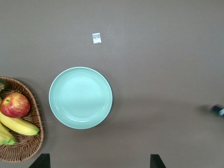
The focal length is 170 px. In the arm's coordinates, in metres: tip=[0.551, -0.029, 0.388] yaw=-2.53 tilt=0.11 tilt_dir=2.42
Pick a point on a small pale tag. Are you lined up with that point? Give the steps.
Small pale tag: pixel (96, 38)
Where the gripper would land: (105, 90)
Error right in the picture ≈ -0.023 m
Error up in the picture ≈ 0.160 m
Picture right, in the arm's axes = (cos(yaw), sin(yaw)) = (cos(-2.53), sin(-2.53)) = (-0.819, -0.574)
Picture up, in the arm's axes = (-sin(yaw), cos(yaw)) = (0.574, -0.819)
Move = error right × picture right + error up × picture up = -0.023 × (-0.819, -0.574) + 0.160 × (0.574, -0.819) = (0.111, -0.118) m
Target = tip + move = (0.551, -0.029) + (0.111, -0.118) = (0.662, -0.147) m
Distance to move = √(0.111² + (-0.118)²) = 0.162 m
Lined up (within 0.02 m)? 0.162 ≥ 0.02, so no
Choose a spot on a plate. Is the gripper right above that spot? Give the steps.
Plate: pixel (80, 98)
Where the gripper would land: (105, 90)
Error right in the picture ≈ -0.079 m
Error up in the picture ≈ -0.023 m
Picture right, in the arm's axes = (cos(yaw), sin(yaw)) = (cos(-2.53), sin(-2.53)) = (-0.819, -0.574)
Picture up, in the arm's axes = (-sin(yaw), cos(yaw)) = (0.574, -0.819)
Move = error right × picture right + error up × picture up = -0.079 × (-0.819, -0.574) + (-0.023) × (0.574, -0.819) = (0.051, 0.064) m
Target = tip + move = (0.551, -0.029) + (0.051, 0.064) = (0.602, 0.035) m
Distance to move = √(0.051² + 0.064²) = 0.082 m
Lined up (within 0.02 m)? 0.082 ≥ 0.02, so no
